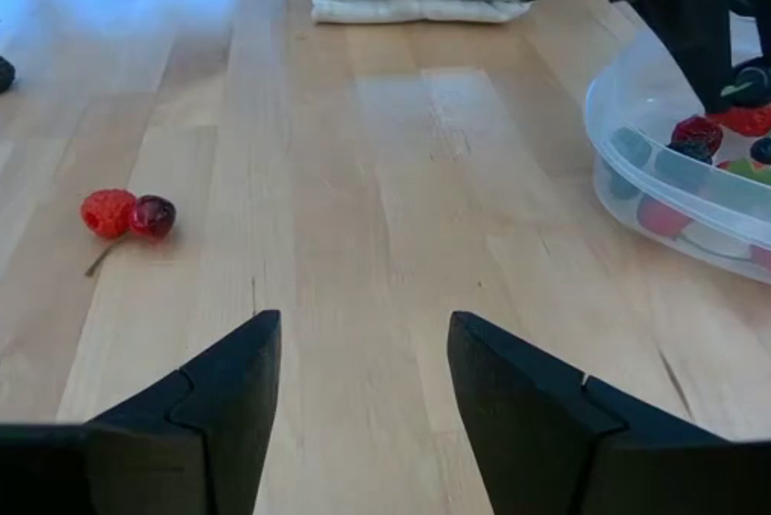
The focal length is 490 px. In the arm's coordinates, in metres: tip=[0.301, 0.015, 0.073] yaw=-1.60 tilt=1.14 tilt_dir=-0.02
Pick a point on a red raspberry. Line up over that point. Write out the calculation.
Red raspberry: at (108, 204)
Spot straight below the gripper: (362, 474)
Error right in the image ≈ -0.117 m
Error up in the image ≈ 0.121 m
Image right, in the arm's axes = (cos(yaw), sin(yaw)) = (cos(-1.60), sin(-1.60)) = (-0.029, -1.000)
Image up, in the arm's axes = (-sin(yaw), cos(yaw)) = (1.000, -0.029)
Move = error right × image right + error up × image up = -0.117 × (-0.029, -1.000) + 0.121 × (1.000, -0.029) = (0.124, 0.113) m
Target = tip + move = (0.301, 0.015) + (0.124, 0.113) = (0.425, 0.128) m
Distance to move = √(0.124² + 0.113²) = 0.168 m
Lined up to begin with (within 0.02 m)? 0.168 ≥ 0.02, so no
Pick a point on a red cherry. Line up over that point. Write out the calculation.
Red cherry: at (155, 211)
Spot straight below the gripper: (362, 474)
Error right in the image ≈ -0.092 m
Error up in the image ≈ 0.115 m
Image right, in the arm's axes = (cos(yaw), sin(yaw)) = (cos(-1.60), sin(-1.60)) = (-0.029, -1.000)
Image up, in the arm's axes = (-sin(yaw), cos(yaw)) = (1.000, -0.029)
Move = error right × image right + error up × image up = -0.092 × (-0.029, -1.000) + 0.115 × (1.000, -0.029) = (0.118, 0.089) m
Target = tip + move = (0.301, 0.015) + (0.118, 0.089) = (0.419, 0.104) m
Distance to move = √(0.118² + 0.089²) = 0.148 m
Lined up to begin with (within 0.02 m)? 0.148 ≥ 0.02, so no
